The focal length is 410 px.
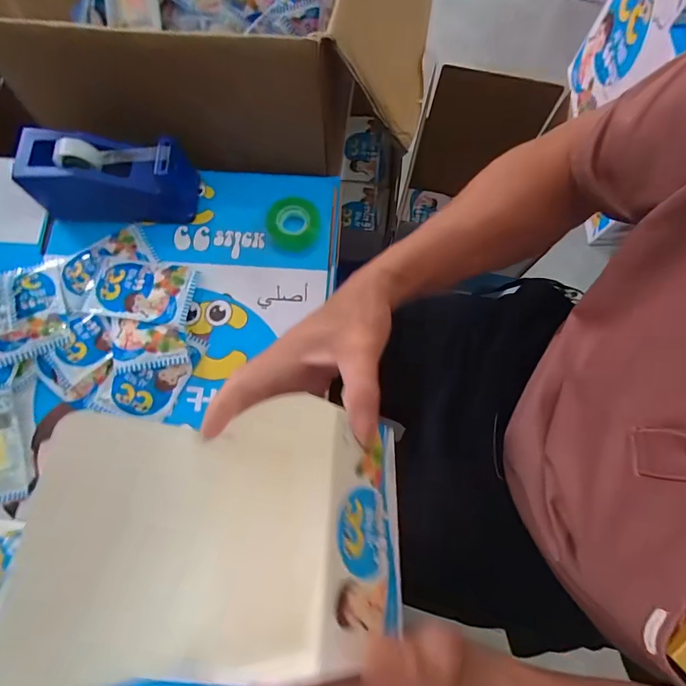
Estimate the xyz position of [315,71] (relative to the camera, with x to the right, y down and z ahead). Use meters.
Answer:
(-0.025, -0.246, 0.372)

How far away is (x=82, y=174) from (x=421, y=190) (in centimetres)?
76.3

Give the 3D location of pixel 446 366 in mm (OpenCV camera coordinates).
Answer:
(125, 29, 496)

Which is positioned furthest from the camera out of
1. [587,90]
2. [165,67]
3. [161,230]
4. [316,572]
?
[587,90]

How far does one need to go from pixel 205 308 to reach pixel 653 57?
1.18 meters

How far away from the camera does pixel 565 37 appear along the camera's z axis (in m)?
1.39

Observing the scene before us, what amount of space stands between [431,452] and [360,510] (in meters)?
0.26

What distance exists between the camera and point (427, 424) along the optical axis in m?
0.50

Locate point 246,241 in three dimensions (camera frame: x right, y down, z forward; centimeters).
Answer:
(-10.3, -10.8, 43.7)

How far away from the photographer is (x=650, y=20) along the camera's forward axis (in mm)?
925

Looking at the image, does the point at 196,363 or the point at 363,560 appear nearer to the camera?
the point at 363,560

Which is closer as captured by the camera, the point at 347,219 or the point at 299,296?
the point at 299,296

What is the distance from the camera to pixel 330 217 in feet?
1.46

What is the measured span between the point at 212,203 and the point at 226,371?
0.19 metres

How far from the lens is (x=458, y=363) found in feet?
1.61

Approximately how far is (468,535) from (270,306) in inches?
12.65

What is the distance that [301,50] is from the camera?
0.35 metres

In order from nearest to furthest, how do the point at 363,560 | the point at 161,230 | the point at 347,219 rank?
the point at 363,560 → the point at 161,230 → the point at 347,219

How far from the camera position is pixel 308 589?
0.28m

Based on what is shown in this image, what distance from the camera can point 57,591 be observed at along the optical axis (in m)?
0.25

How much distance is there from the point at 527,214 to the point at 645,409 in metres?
0.19

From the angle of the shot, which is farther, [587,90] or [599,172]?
[587,90]

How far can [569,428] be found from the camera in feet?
0.99
